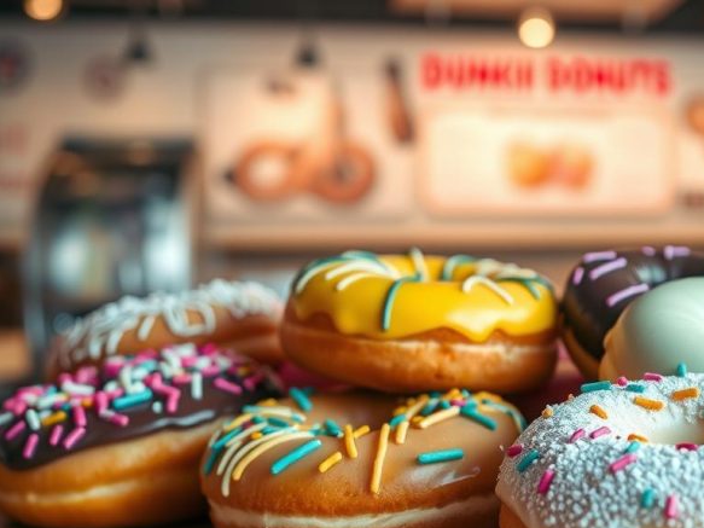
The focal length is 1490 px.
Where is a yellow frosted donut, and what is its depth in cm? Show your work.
Position in the image: (420, 320)
Endpoints: (285, 313), (554, 331)
Span in the image = √((554 − 285)² + (331 − 313)²) = 270 px
Real span ≈ 8.5 cm
Distance = focal length × real span ÷ span in the image = 1490 × 8.5 ÷ 270 = 46.9 cm
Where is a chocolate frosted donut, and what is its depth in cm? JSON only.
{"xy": [624, 286], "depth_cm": 47.9}
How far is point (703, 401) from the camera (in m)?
0.404
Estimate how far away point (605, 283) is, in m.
0.480
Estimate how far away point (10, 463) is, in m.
0.463
